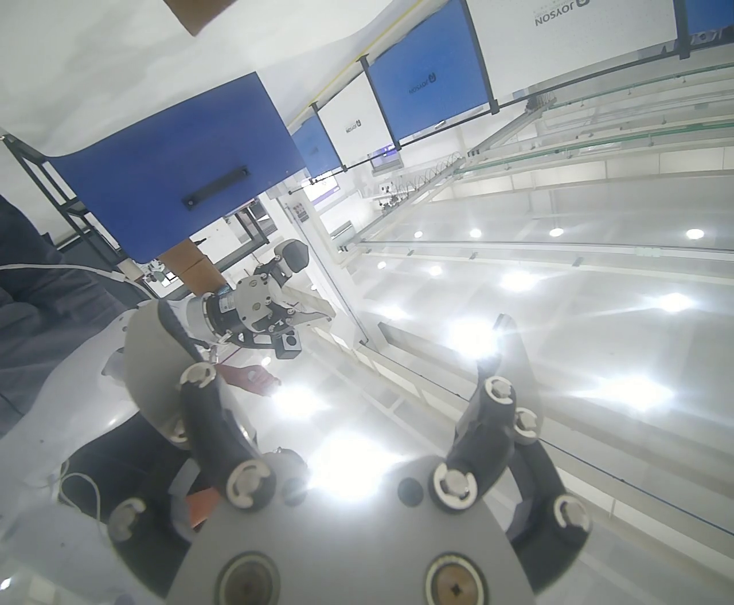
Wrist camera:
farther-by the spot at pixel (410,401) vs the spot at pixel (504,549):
5.71 m
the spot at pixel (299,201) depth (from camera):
6.22 m
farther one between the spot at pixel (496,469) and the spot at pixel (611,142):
the spot at pixel (611,142)
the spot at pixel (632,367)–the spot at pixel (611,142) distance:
3.28 m
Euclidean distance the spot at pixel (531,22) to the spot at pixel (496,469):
3.32 m
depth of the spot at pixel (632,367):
3.26 m
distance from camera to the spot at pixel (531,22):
2.00 m
